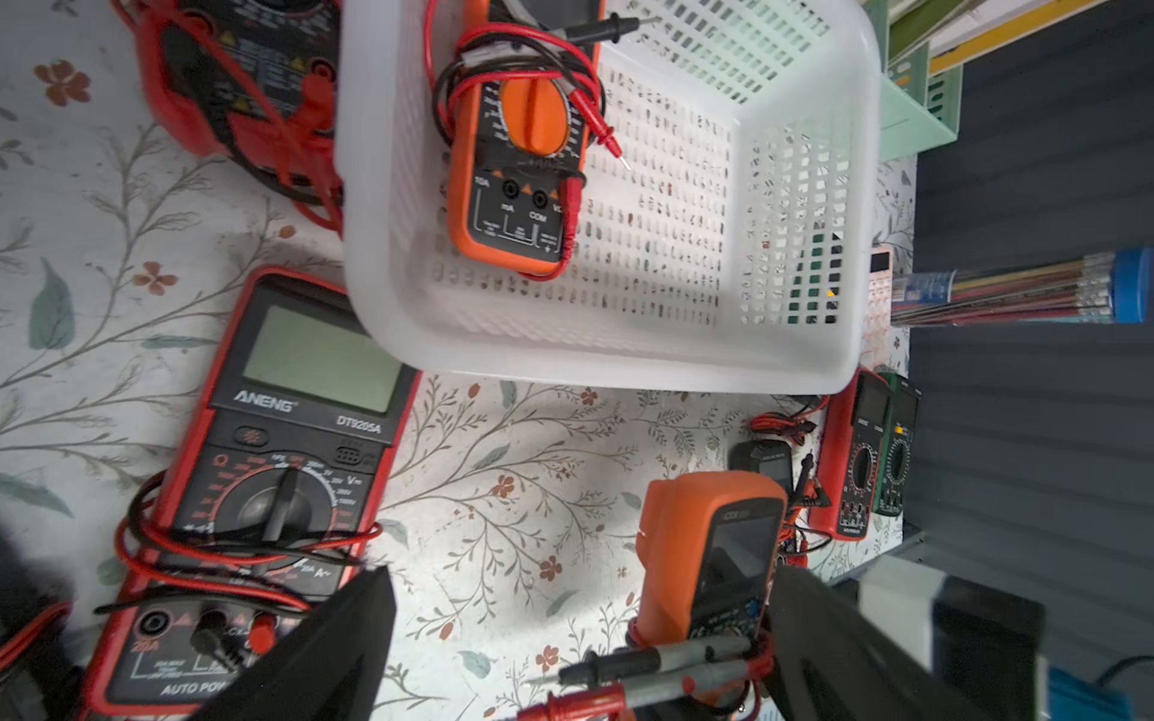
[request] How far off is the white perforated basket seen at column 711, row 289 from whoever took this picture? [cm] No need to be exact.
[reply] 37cm
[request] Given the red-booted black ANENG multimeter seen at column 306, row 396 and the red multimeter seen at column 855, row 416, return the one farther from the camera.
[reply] the red multimeter
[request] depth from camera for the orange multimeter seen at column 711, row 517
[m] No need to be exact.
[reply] 0.19m
